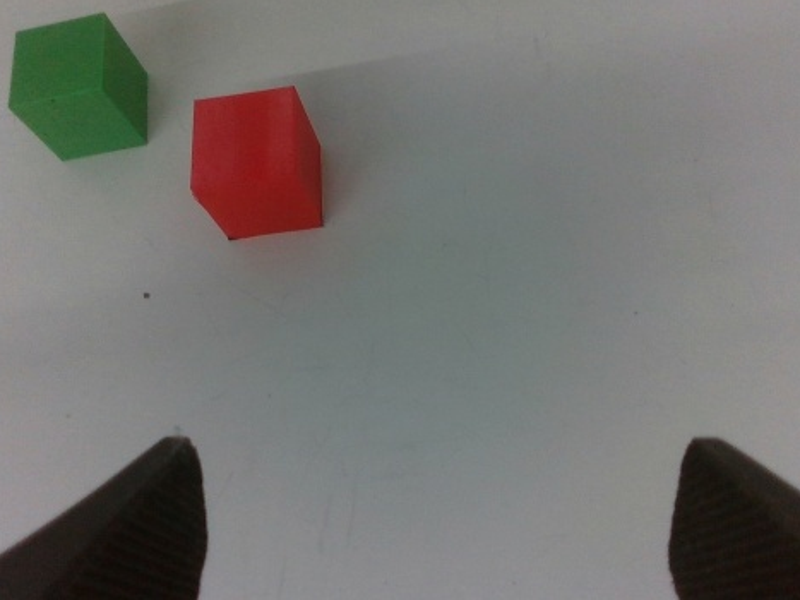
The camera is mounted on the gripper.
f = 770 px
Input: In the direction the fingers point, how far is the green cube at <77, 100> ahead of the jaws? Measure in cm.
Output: 30.0 cm
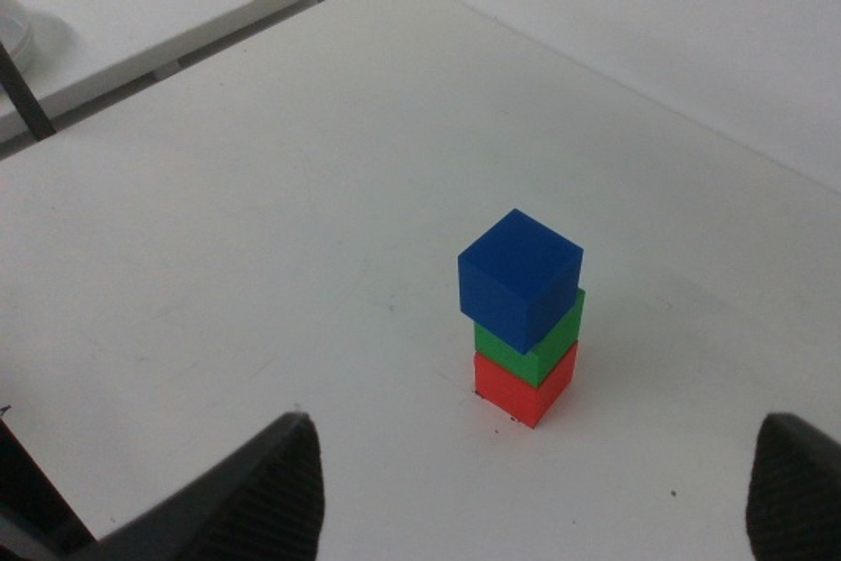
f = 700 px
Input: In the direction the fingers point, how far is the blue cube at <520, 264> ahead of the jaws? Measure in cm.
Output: 25.3 cm
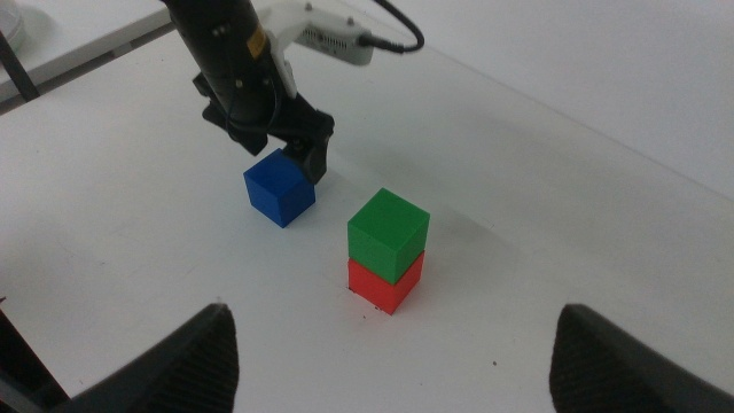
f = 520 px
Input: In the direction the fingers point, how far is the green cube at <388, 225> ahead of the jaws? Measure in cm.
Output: 28.5 cm
